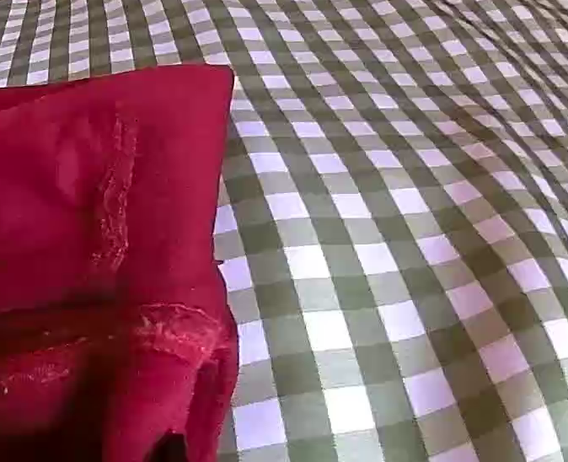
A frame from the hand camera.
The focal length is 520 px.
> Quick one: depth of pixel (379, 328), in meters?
0.176 meters.
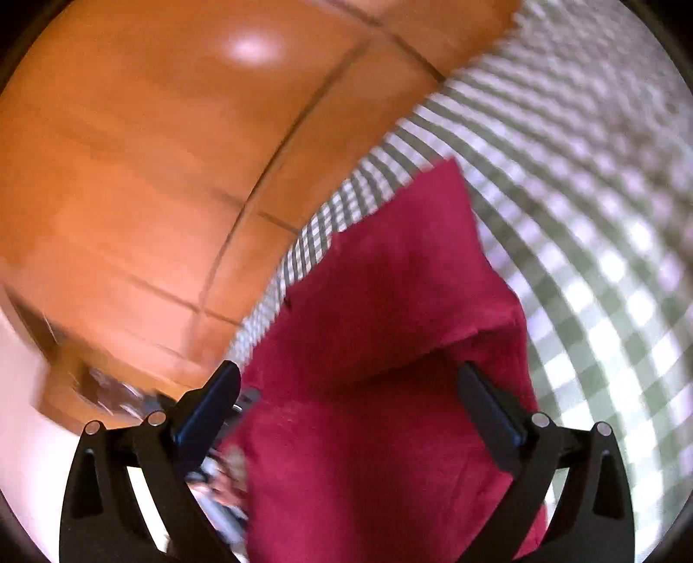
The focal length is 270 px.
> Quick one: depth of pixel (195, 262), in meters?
0.563 meters.
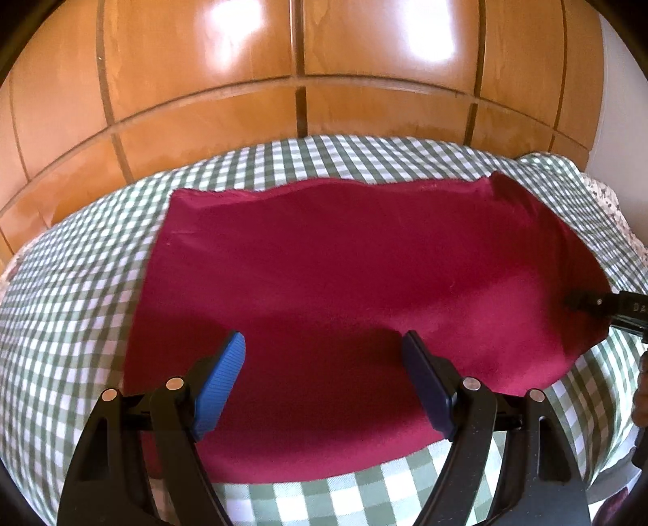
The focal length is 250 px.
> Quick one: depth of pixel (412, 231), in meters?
0.184 meters.
